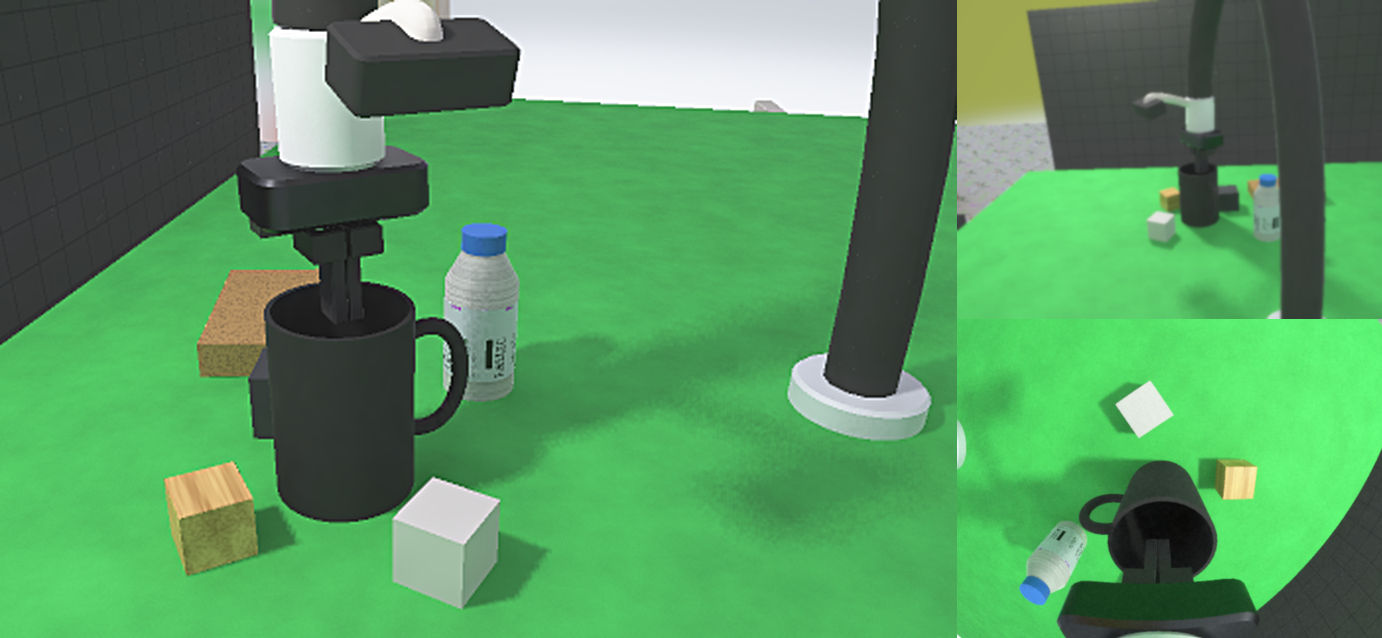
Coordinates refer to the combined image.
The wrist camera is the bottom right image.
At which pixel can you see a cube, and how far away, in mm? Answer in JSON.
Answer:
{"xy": [1234, 479], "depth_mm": 211}

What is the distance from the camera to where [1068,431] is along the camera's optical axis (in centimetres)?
22.2

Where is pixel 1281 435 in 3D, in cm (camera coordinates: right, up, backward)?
(14.1, 5.2, -23.5)

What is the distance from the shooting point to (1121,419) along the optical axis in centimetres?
22.2

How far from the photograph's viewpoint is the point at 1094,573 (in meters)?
0.284

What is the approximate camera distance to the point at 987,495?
241mm

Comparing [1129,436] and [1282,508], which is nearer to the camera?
[1129,436]

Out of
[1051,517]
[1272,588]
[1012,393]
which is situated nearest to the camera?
[1012,393]

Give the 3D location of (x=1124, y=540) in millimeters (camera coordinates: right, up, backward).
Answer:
(-39, -55, -178)

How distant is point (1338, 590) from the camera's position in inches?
13.50

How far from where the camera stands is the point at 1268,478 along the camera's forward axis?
0.822ft

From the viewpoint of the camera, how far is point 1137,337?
0.641 feet

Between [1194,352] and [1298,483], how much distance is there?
216 mm

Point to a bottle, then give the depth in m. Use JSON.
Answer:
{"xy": [1053, 561], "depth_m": 0.181}

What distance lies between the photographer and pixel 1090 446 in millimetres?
229

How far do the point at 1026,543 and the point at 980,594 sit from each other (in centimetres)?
31.2

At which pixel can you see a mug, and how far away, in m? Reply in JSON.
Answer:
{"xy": [1156, 519], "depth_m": 0.255}

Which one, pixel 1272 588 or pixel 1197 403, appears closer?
pixel 1197 403

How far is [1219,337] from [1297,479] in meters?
0.207

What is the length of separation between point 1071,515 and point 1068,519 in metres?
0.010
